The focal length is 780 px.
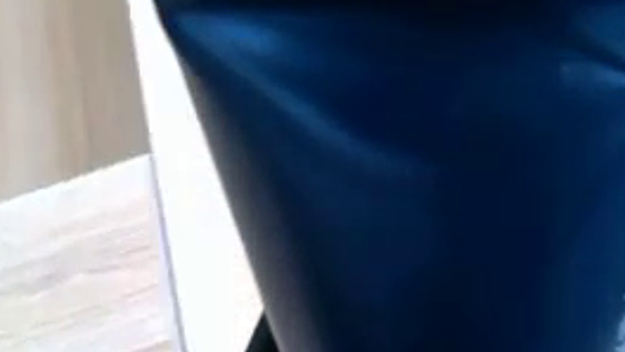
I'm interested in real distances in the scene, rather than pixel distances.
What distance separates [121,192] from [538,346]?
12.45 inches

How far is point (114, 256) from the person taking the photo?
0.339m

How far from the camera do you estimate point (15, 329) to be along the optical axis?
33.8cm

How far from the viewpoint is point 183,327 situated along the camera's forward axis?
0.312 metres

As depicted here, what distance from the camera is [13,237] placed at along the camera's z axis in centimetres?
36.1

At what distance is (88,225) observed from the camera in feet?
1.150

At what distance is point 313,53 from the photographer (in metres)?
0.047

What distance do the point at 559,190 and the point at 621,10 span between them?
0.037 ft

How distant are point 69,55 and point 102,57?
0.180 feet

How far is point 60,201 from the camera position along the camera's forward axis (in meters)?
0.362

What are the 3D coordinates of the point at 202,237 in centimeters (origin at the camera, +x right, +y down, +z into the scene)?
(-4.6, 2.6, 33.2)

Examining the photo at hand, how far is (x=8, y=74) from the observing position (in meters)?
1.134

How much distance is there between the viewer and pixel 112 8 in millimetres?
1131

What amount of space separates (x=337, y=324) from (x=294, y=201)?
10 millimetres

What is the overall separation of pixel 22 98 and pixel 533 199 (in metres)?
1.136

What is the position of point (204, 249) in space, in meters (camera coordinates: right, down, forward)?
(-0.044, 0.031, 0.329)

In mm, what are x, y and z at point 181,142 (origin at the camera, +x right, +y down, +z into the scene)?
(-58, -15, 356)

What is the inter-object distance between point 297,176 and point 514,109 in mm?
14
